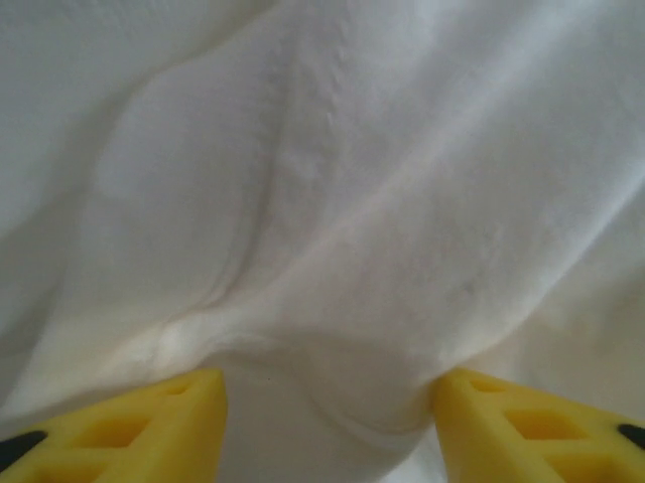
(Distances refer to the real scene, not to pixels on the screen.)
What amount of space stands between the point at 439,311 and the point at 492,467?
0.04 meters

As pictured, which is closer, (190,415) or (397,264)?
(190,415)

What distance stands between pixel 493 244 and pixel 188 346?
7.7cm

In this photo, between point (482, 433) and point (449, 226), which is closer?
point (482, 433)

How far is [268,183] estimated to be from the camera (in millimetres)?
97

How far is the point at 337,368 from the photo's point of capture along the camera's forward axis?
9.6 centimetres

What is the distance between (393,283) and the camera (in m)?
0.10

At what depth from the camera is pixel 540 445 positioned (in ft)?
0.20

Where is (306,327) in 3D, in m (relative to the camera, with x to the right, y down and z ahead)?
(-0.004, 0.021, 0.095)

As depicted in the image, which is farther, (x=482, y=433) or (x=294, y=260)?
(x=294, y=260)

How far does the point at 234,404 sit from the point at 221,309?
0.02m

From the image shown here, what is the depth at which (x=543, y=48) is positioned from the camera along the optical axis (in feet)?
0.35

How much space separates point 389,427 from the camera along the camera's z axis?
9.6 centimetres

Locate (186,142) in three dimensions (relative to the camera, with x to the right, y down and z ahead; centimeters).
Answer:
(-3.4, -2.4, 9.8)

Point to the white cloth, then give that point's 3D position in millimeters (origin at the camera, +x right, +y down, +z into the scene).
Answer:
(333, 201), at (3, -10, 100)

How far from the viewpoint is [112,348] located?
90 millimetres

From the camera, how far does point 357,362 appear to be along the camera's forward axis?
0.10 meters

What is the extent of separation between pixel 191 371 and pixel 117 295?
2.4cm
